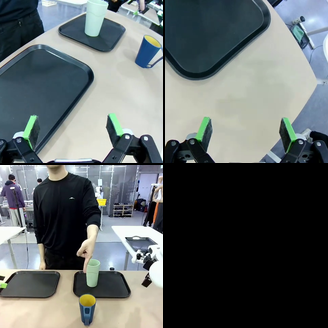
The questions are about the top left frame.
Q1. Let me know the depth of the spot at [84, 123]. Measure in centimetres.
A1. Looking through the camera, the spot at [84, 123] is about 29.3 centimetres away.

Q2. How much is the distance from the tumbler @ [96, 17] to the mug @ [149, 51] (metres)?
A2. The distance of the tumbler @ [96, 17] from the mug @ [149, 51] is about 0.245 metres.

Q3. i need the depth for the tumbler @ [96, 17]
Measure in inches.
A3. Along the camera's viewing axis, the tumbler @ [96, 17] is 17.9 inches out.

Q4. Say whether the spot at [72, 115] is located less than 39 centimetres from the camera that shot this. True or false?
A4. true

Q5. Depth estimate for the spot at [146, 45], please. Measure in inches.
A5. The spot at [146, 45] sits 15.2 inches from the camera.

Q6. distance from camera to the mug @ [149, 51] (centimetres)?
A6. The camera sees the mug @ [149, 51] at a depth of 39.0 centimetres.

